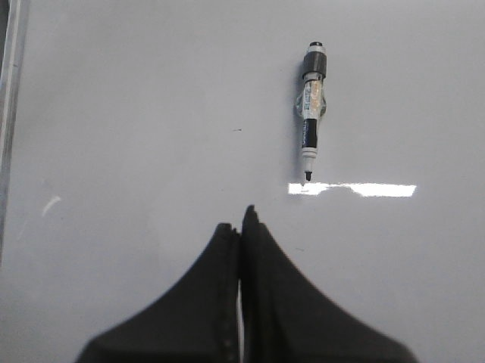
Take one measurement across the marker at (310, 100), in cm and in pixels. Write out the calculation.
Actual span ≈ 13.8 cm
Endpoints: (309, 181), (312, 42)
Apparent span = sqrt((312 - 309)^2 + (181 - 42)^2) = 139 px
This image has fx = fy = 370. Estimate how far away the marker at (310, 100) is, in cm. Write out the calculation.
Depth = focal length * actual span / apparent span = 370 * 13.8 / 139 = 36.7 cm
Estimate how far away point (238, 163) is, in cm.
37.7
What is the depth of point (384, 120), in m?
0.376
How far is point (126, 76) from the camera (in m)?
0.398
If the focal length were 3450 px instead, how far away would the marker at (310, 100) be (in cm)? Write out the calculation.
Depth = focal length * actual span / apparent span = 3450 * 13.8 / 139 = 342.5 cm
